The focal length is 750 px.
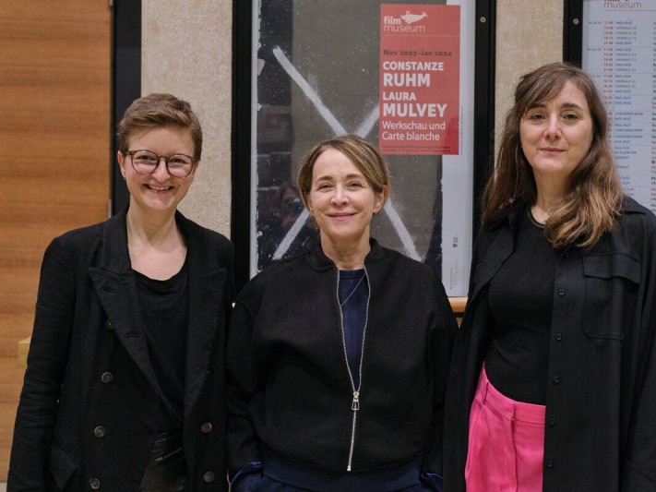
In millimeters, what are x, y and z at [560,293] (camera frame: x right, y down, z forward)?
(587, 119, 1893)

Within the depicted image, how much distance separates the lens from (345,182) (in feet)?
6.88

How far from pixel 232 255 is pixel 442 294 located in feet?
2.09

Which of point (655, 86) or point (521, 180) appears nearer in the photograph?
point (521, 180)

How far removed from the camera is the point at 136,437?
1.99 m

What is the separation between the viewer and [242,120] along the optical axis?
10.9ft

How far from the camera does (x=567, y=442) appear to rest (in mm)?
1886

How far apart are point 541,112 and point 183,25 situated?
6.08ft

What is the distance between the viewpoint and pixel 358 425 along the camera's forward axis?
1.99m

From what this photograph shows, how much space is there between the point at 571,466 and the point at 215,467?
95 cm

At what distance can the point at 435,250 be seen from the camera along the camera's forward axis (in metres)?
3.38

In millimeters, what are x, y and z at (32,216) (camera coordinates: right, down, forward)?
(-1401, -140, 3598)

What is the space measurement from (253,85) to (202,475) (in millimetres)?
1827

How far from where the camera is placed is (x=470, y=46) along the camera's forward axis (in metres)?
3.33

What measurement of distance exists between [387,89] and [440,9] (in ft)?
1.39

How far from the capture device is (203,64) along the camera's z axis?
3294mm

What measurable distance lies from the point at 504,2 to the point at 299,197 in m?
1.25

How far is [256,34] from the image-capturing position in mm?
3314

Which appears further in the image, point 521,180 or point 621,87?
point 621,87

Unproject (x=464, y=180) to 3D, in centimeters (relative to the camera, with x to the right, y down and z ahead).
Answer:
(61, -29, 336)

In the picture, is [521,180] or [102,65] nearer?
[521,180]
